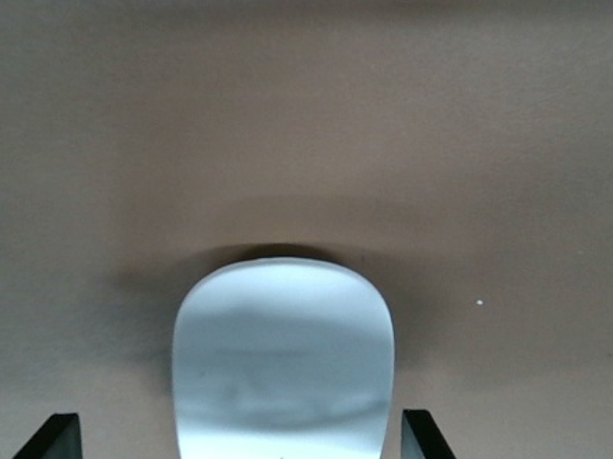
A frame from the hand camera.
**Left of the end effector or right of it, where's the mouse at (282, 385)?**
right

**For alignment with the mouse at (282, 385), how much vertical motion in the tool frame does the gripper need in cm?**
up: 2.0 centimetres

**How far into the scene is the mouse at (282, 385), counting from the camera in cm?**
~14.1 centimetres

